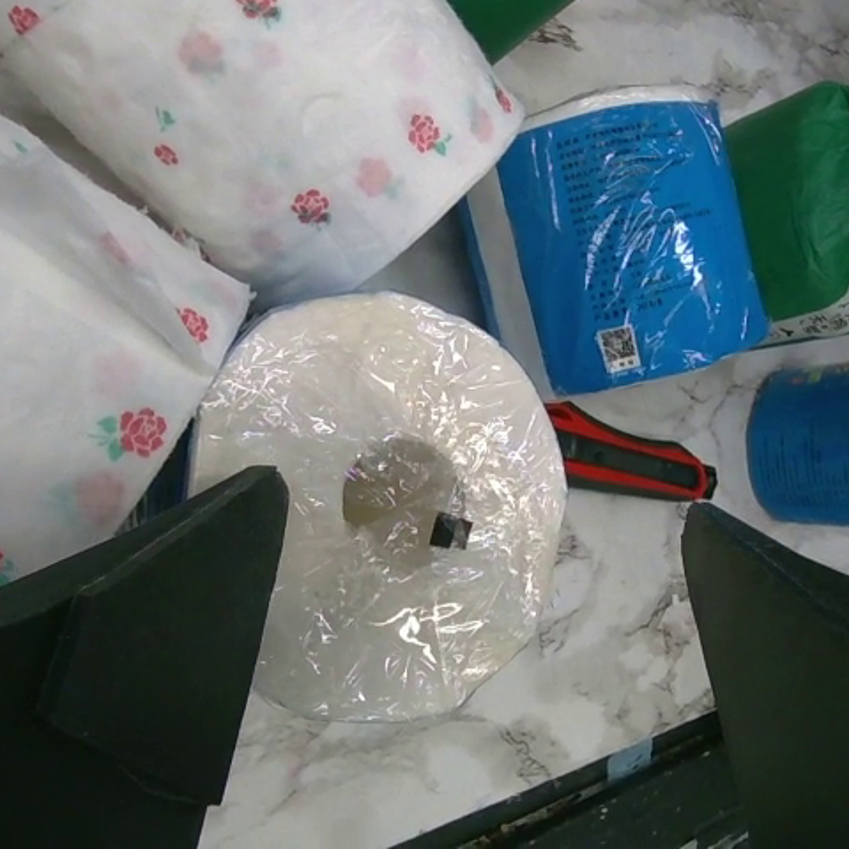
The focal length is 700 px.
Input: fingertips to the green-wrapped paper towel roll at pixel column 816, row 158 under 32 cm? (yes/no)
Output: Yes.
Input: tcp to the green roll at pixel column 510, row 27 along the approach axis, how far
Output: 211 mm.
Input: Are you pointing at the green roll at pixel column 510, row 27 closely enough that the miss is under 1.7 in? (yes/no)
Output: Yes.
